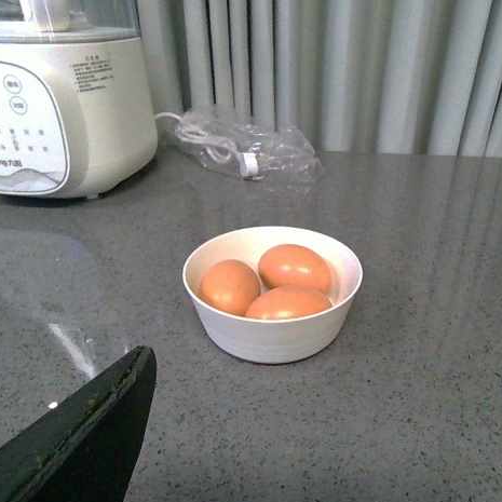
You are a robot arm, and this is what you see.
What depth would a depth sensor at the camera report for the white bowl at pixel (295,339)?
Options: 37.4 cm | 25.2 cm
Answer: 25.2 cm
How long is the egg at pixel (281,302), as best you can tell?
Options: 4.9 cm | 8.6 cm | 2.8 cm
Answer: 4.9 cm
